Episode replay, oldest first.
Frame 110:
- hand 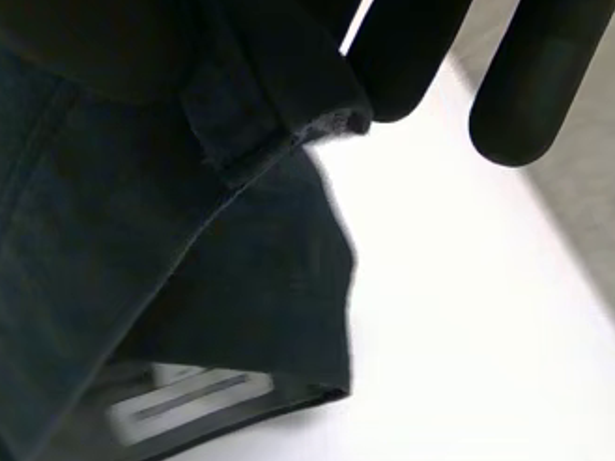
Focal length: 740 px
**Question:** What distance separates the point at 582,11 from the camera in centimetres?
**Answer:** 12 centimeters.

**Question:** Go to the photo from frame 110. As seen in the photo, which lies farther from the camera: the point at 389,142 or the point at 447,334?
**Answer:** The point at 389,142.

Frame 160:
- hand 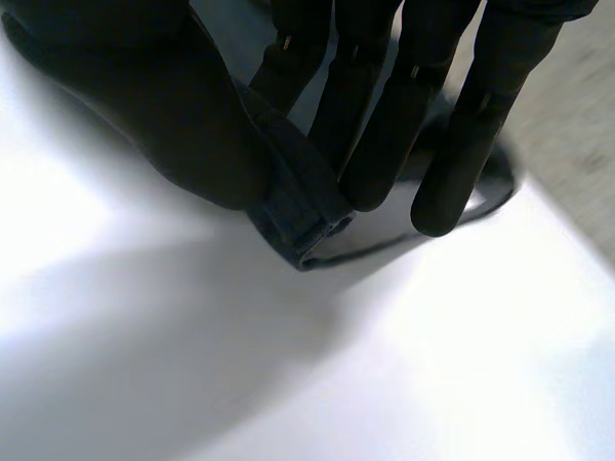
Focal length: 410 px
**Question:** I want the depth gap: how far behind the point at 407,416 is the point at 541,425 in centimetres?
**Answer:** 4 centimeters.

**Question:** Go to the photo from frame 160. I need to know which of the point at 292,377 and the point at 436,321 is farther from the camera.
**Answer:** The point at 436,321.

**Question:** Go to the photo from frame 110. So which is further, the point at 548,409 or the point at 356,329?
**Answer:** The point at 548,409.

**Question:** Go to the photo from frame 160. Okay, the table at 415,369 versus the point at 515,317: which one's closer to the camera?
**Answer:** The table at 415,369.

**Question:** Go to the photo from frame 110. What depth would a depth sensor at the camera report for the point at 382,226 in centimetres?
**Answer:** 45 centimeters.

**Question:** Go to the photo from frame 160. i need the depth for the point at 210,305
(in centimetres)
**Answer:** 16 centimeters.

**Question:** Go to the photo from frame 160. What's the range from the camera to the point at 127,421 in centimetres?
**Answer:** 12 centimeters.

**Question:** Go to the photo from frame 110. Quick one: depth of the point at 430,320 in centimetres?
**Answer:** 43 centimeters.

